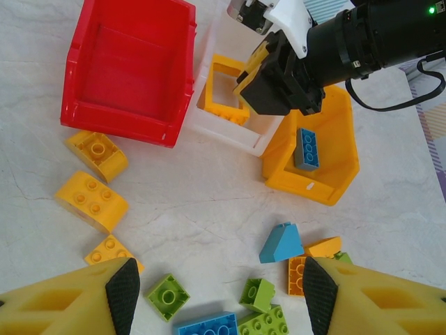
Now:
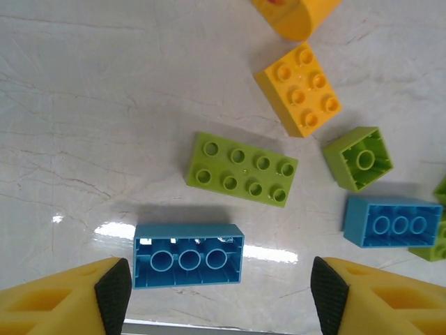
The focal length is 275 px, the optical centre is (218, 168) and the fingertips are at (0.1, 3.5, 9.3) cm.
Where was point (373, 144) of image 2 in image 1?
[171, 284]
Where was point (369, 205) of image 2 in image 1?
[179, 329]
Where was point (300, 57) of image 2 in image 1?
[106, 245]
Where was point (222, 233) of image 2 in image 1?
out of view
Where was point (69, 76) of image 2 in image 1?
out of view
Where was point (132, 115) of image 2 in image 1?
out of view
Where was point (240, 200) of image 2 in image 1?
out of view
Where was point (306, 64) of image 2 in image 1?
[112, 248]
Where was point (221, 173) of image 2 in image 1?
out of view
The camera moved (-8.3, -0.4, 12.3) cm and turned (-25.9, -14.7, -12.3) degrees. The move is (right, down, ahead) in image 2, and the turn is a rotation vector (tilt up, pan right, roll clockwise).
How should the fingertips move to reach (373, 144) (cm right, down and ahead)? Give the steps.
Match in image 1: (171, 284)
Lens distortion: small
With the camera's turn undone = (171, 284) rotated by (25.9, 14.7, 12.3) degrees = (235, 149)
Shift in x = 235 - 373 = -138 px
Pixels from centre = 235 - 218 = 17 px
Depth = (focal length * move right - pixels from centre * move ahead) / shift = (275 * (-8.3) - 17 * 12.3) / (-138) = (-2282.5 - 209.1) / (-138) = -2491.6 / (-138) = 18.1 cm
Right of the camera = (x - centre x) * depth / focal length = (373 - 218) * 18.1 / 275 = 10.2 cm
Down from the camera = (y - centre y) * depth / focal length = (144 - 168) * 18.1 / 275 = -1.6 cm
From the fingertips = (right, down, depth) - fingertips = (10.2, -1.6, 18.1) - (0.1, 3.5, 9.3) = (10.1, -5.1, 8.8) cm
Is that point where the fingertips would close? no
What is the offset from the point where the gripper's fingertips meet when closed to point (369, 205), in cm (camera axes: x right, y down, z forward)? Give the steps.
Match in image 1: (179, 329)
Lens distortion: small
With the camera's turn undone = (179, 329) rotated by (25.9, 14.7, 12.3) degrees = (235, 186)
Shift in x = 235 - 369 = -134 px
Pixels from centre = 235 - 218 = 17 px
Depth = (focal length * move right - pixels from centre * move ahead) / shift = (275 * (-8.3) - 17 * 12.3) / (-134) = (-2282.5 - 209.1) / (-134) = -2491.6 / (-134) = 18.6 cm
Right of the camera = (x - centre x) * depth / focal length = (369 - 218) * 18.6 / 275 = 10.2 cm
Down from the camera = (y - centre y) * depth / focal length = (205 - 168) * 18.6 / 275 = 2.5 cm
From the fingertips = (right, down, depth) - fingertips = (10.2, 2.5, 18.6) - (0.1, 3.5, 9.3) = (10.1, -1.0, 9.3) cm
Is that point where the fingertips would close? no
